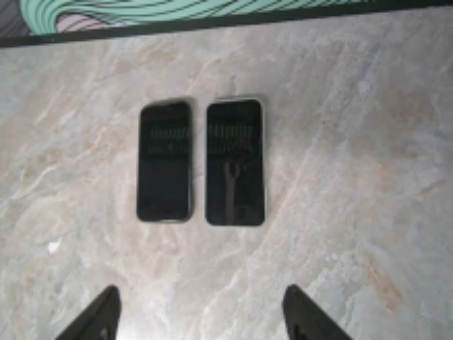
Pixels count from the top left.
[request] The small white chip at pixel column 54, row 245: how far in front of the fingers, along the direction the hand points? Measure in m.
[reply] 0.160
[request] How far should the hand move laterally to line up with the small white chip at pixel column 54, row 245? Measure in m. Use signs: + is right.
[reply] -0.204
